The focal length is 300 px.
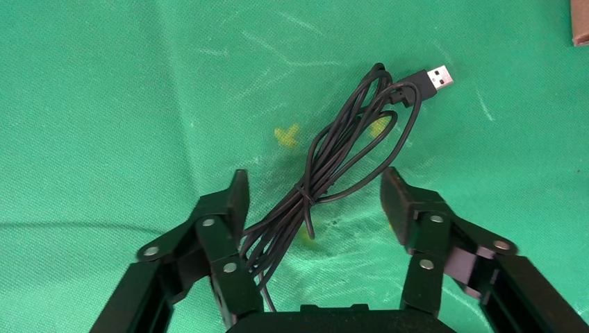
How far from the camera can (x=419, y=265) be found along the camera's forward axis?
89 mm

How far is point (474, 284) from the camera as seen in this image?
0.104 metres

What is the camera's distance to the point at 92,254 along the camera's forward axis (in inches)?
6.38

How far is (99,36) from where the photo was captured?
0.500 feet

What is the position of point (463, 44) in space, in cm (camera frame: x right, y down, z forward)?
(10.2, -7.6, 18.3)

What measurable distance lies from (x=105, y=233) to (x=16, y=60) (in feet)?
0.314

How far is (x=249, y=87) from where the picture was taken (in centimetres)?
16.6

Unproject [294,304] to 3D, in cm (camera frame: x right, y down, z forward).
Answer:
(-0.1, 8.1, 18.2)

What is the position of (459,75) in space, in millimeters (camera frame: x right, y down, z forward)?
(100, -58, 184)

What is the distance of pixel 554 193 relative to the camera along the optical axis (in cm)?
20.2

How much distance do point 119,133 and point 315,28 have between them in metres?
0.120

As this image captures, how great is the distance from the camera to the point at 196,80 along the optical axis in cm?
16.1

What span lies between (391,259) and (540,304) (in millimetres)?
115

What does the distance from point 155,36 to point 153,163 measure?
0.066 meters

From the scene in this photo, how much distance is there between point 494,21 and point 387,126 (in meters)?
0.097

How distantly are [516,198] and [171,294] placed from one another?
0.212 m

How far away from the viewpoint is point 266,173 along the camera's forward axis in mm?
172

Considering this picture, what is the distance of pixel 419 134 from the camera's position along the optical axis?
183 millimetres
